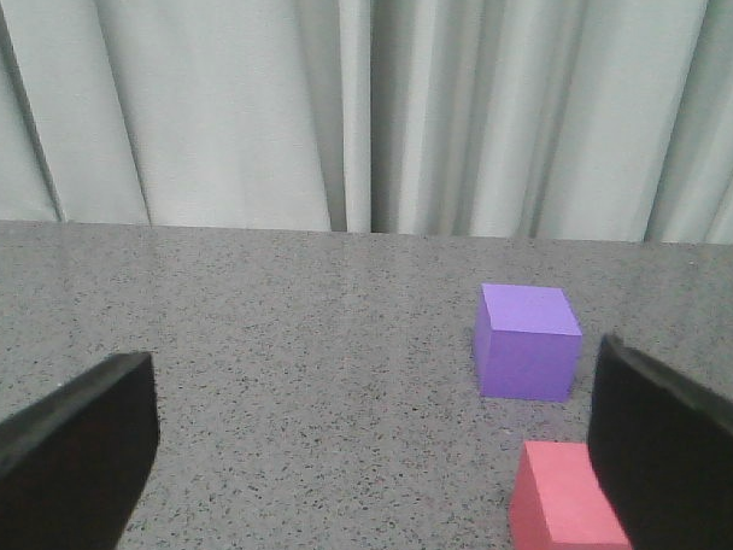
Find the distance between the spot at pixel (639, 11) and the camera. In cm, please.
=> 54.6
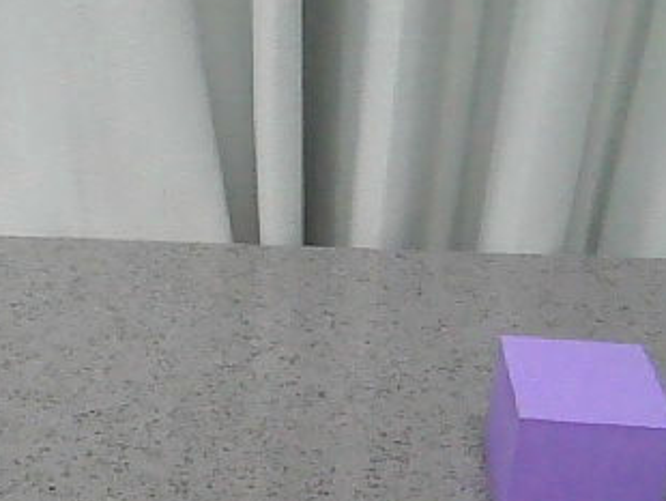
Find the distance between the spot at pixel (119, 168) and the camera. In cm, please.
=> 62.7
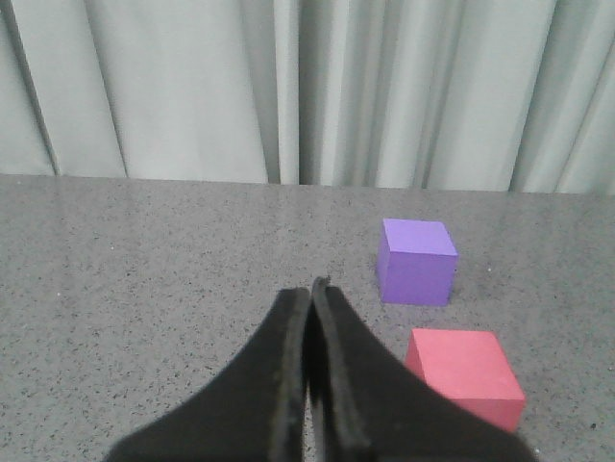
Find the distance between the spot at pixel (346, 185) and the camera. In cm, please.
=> 70.5
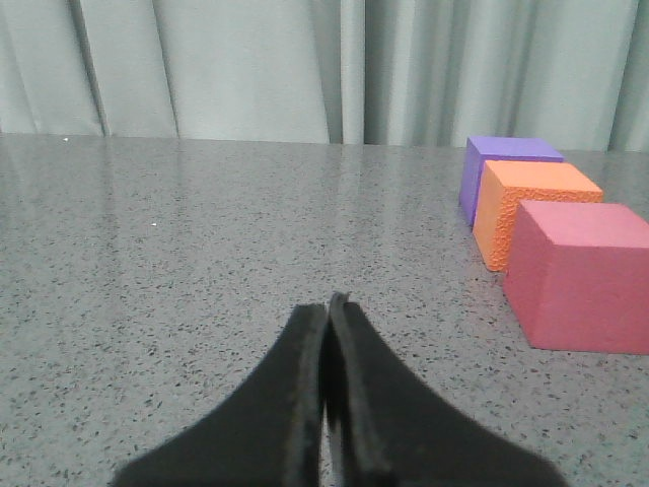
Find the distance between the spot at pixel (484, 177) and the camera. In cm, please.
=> 35.7
